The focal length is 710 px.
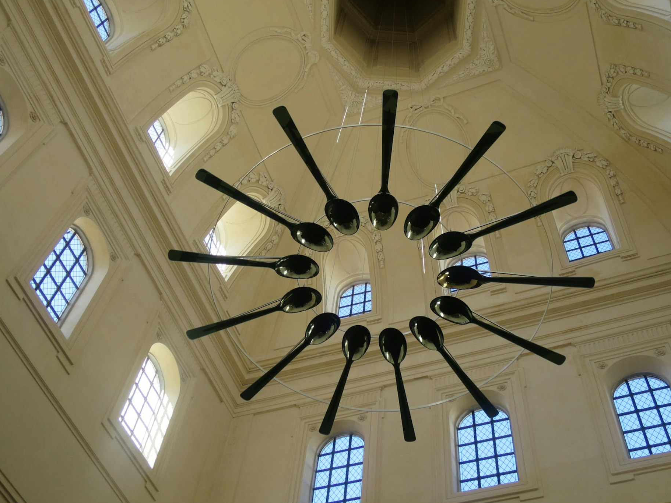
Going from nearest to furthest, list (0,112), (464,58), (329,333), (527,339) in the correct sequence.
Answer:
(329,333), (0,112), (527,339), (464,58)

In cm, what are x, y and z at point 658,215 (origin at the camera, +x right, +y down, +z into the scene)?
(563, -64, 1235)

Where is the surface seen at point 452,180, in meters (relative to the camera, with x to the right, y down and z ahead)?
(0.87, -0.52, 5.24)

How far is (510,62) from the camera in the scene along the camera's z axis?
541 inches

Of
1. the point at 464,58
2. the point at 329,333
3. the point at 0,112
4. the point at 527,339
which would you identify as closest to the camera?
the point at 329,333

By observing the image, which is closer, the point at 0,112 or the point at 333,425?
the point at 0,112

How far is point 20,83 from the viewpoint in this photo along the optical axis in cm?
920

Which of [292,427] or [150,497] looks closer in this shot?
[150,497]

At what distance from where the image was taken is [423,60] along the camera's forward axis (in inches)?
572

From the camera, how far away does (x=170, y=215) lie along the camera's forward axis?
452 inches

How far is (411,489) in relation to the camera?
10.2m

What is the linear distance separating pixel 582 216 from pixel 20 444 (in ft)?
33.8

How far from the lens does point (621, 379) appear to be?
10703 mm

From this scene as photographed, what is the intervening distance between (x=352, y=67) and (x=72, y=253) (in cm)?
710

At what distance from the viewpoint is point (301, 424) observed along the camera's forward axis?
12.0 metres

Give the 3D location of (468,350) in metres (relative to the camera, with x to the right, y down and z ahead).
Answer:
(2.24, 1.67, 11.96)

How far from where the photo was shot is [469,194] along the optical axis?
14.1 m

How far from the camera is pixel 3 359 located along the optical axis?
8.13 meters

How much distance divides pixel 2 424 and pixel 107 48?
576 centimetres

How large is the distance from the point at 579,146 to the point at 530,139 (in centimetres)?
93

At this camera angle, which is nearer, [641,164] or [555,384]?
[555,384]

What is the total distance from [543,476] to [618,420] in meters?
1.43

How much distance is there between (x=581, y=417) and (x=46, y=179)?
8.07 metres
